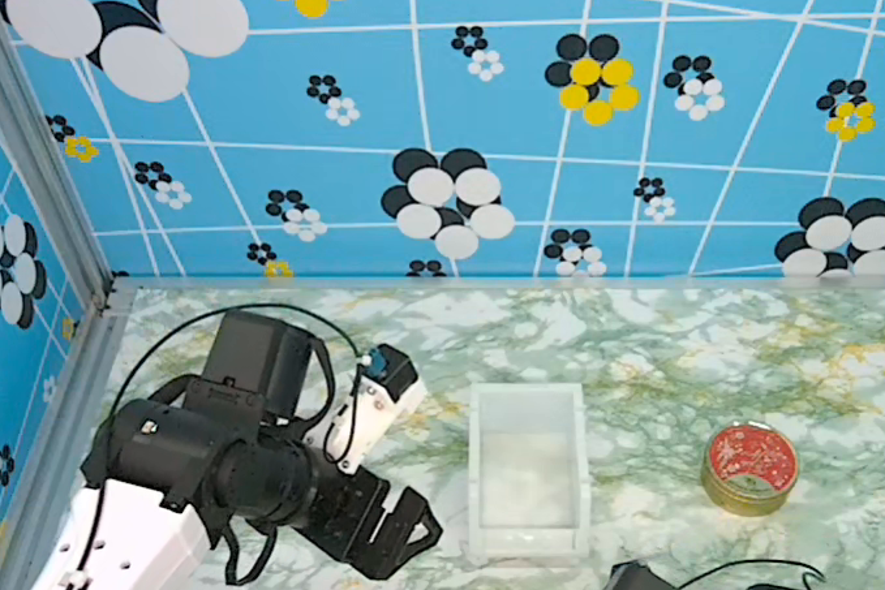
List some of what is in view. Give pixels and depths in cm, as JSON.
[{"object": "red gold round tin", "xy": [748, 469], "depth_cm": 100.4}]
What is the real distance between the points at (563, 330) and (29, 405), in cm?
64.1
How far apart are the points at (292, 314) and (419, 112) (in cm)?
29.9
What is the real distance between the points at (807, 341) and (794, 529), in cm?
27.0
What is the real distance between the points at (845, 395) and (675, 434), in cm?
20.7
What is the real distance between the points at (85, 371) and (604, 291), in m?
0.65
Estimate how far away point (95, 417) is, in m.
1.10
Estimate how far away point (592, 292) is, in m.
1.22
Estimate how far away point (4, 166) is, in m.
1.06
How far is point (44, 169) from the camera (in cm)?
109.8
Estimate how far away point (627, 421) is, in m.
1.09
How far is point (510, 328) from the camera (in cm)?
118.2
